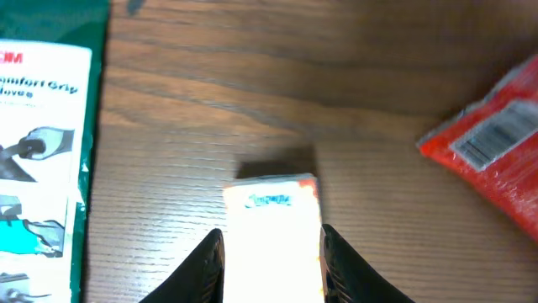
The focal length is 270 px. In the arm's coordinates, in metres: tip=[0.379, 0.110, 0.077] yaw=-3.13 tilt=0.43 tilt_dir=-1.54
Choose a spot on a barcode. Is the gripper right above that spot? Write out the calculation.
Barcode: at (498, 135)
Where the gripper would land: (267, 217)
Offset right in the image ≈ 0.131 m
Offset up in the image ≈ 0.044 m
Image right, in the arm's axes = (cos(yaw), sin(yaw)) = (cos(-3.13), sin(-3.13)) = (-1.000, -0.012)
Image up, in the arm's axes = (-sin(yaw), cos(yaw)) = (0.012, -1.000)
Move = offset right · image right + offset up · image up = 0.131 · (-1.000, -0.012) + 0.044 · (0.012, -1.000) = (-0.130, -0.046) m
Goal = tip + move = (0.379, 0.110) + (-0.130, -0.046) = (0.249, 0.064) m
Length of the move = √((-0.130)² + (-0.046)²) = 0.138 m
Lined up (within 0.02 m)? 0.138 ≥ 0.02, so no
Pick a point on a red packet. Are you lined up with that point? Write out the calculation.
Red packet: at (482, 144)
Where the gripper would land: (267, 217)
Offset right in the image ≈ 0.124 m
Offset up in the image ≈ 0.040 m
Image right, in the arm's axes = (cos(yaw), sin(yaw)) = (cos(-3.13), sin(-3.13)) = (-1.000, -0.012)
Image up, in the arm's axes = (-sin(yaw), cos(yaw)) = (0.012, -1.000)
Move = offset right · image right + offset up · image up = 0.124 · (-1.000, -0.012) + 0.040 · (0.012, -1.000) = (-0.124, -0.041) m
Goal = tip + move = (0.379, 0.110) + (-0.124, -0.041) = (0.255, 0.069) m
Length of the move = √((-0.124)² + (-0.041)²) = 0.131 m
Lined up (within 0.02 m)? 0.131 ≥ 0.02, so no
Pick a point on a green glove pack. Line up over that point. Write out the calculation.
Green glove pack: at (53, 29)
Where the gripper would land: (267, 217)
Offset right in the image ≈ -0.138 m
Offset up in the image ≈ 0.111 m
Image right, in the arm's axes = (cos(yaw), sin(yaw)) = (cos(-3.13), sin(-3.13)) = (-1.000, -0.012)
Image up, in the arm's axes = (-sin(yaw), cos(yaw)) = (0.012, -1.000)
Move = offset right · image right + offset up · image up = -0.138 · (-1.000, -0.012) + 0.111 · (0.012, -1.000) = (0.139, -0.109) m
Goal = tip + move = (0.379, 0.110) + (0.139, -0.109) = (0.518, 0.001) m
Length of the move = √(0.139² + (-0.109)²) = 0.177 m
Lined up before moving (within 0.02 m)? 0.177 ≥ 0.02, so no
